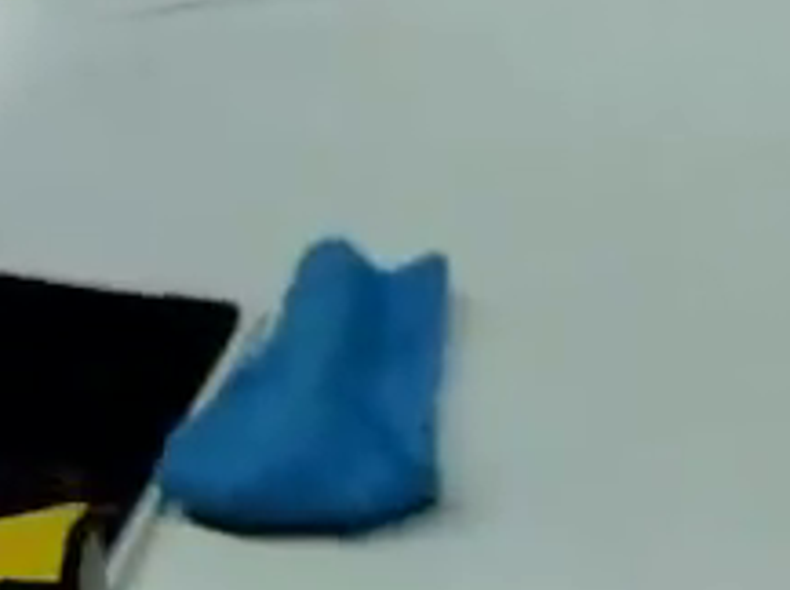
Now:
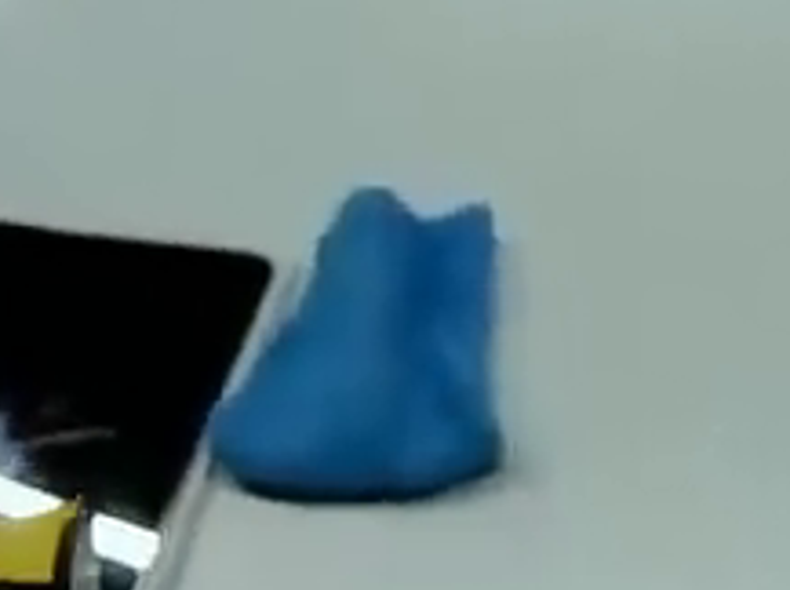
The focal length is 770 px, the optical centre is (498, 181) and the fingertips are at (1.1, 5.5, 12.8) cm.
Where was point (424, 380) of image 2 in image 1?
[370, 419]
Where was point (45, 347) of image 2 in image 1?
[23, 388]
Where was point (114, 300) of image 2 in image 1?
[90, 344]
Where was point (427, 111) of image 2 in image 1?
[402, 169]
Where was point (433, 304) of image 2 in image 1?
[384, 348]
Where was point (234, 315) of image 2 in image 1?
[199, 357]
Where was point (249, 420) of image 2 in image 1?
[197, 456]
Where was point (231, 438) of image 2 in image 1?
[179, 472]
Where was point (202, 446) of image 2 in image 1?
[154, 478]
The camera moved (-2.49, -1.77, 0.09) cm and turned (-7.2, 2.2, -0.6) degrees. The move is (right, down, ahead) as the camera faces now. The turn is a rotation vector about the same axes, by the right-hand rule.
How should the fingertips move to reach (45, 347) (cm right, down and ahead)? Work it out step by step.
Same point in image 1: (23, 388)
Lens distortion: too large to triangulate
Depth ~ 26.5 cm
Right of the camera ~ -18.2 cm
Down from the camera ~ 6.7 cm
Offset = (right, down, depth) - fingertips = (-18.2, 6.7, 26.5) - (1.1, 5.5, 12.8) = (-19.3, 1.2, 13.7) cm
Is that point where the fingertips would close? no
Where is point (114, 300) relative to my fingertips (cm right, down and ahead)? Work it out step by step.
Same point in image 1: (90, 344)
Lens distortion: too large to triangulate
Depth ~ 28.0 cm
Right of the camera ~ -15.5 cm
Down from the camera ~ 4.8 cm
Offset = (right, down, depth) - fingertips = (-15.5, 4.8, 28.0) - (1.1, 5.5, 12.8) = (-16.6, -0.7, 15.2) cm
Is that point where the fingertips would close? no
